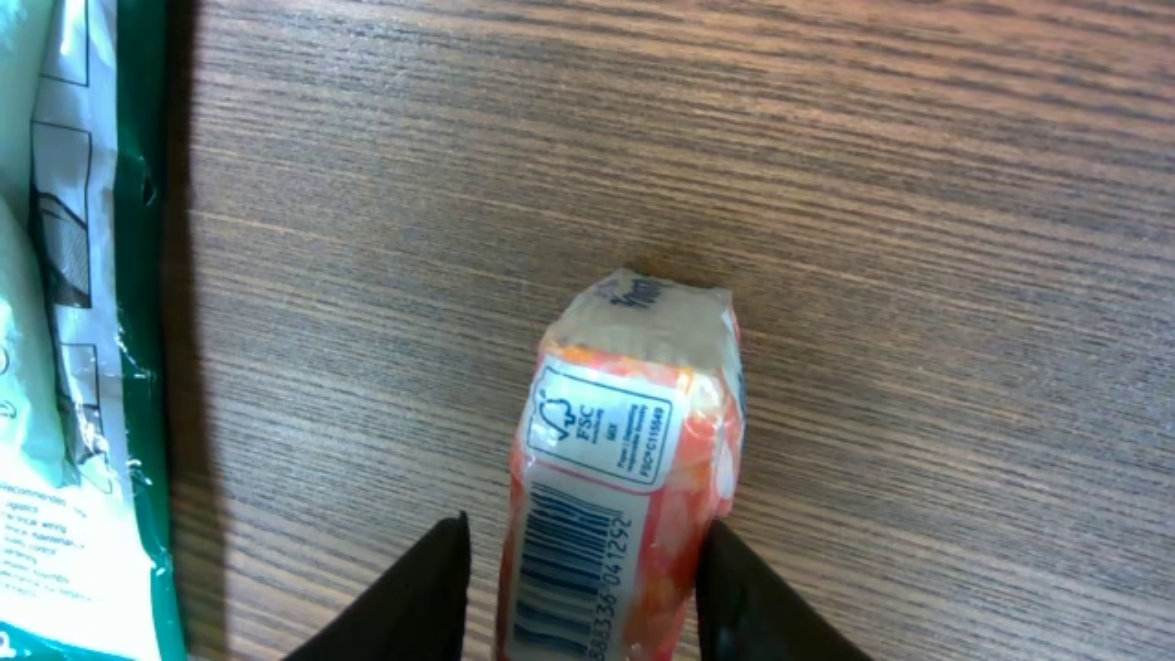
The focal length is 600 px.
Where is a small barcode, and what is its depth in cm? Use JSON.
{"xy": [570, 522], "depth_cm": 7.5}
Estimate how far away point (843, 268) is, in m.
0.112
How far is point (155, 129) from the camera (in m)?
0.131
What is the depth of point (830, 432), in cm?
11.9
